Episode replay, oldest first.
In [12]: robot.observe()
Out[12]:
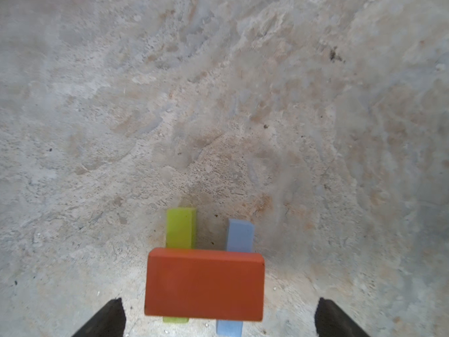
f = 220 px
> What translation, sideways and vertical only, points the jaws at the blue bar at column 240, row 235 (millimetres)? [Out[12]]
right: 14 mm, up: 6 mm
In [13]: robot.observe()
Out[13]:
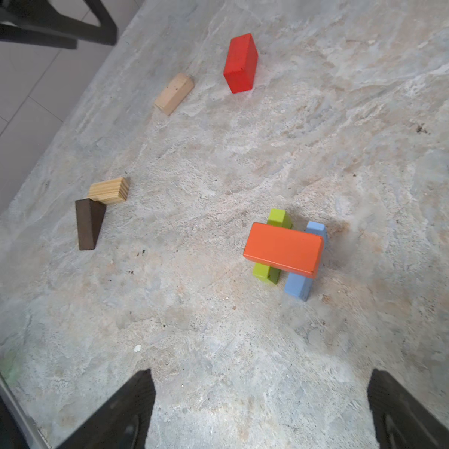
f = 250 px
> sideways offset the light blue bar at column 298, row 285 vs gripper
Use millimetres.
right: 33 mm
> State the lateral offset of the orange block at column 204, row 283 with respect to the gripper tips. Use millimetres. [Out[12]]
left: 5 mm
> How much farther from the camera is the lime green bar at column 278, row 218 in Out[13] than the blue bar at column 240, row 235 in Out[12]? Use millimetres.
97 mm
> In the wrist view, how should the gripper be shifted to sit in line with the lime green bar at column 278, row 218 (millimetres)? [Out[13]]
right: 20 mm, up: 3 mm
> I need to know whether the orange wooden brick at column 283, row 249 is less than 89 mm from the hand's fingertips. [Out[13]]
no
